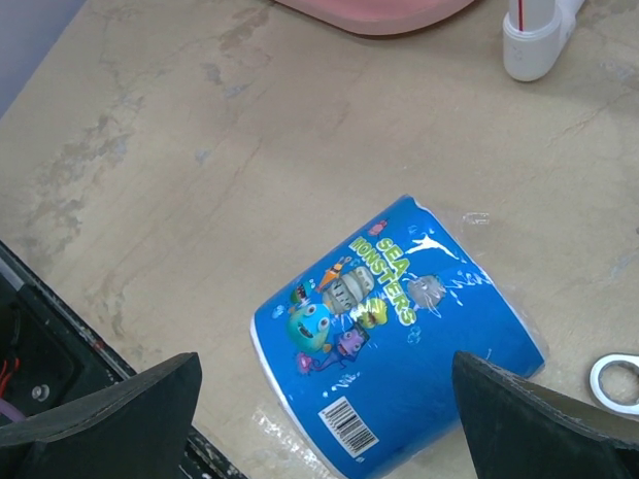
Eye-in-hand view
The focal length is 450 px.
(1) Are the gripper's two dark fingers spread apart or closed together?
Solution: Spread apart
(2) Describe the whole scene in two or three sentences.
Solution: A blue package with cartoon sea monsters, wrapped in clear plastic, lies on a beige, marbled surface between two dark gripper fingers. Part of a pink object and a white object are at the top edge, and a white ring is at the right. Some black equipment with wires shows at the lower left.
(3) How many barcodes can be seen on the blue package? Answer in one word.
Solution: One
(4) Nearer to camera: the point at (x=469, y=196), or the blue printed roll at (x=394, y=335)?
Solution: blue printed roll at (x=394, y=335)
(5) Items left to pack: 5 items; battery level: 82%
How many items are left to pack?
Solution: 5 items
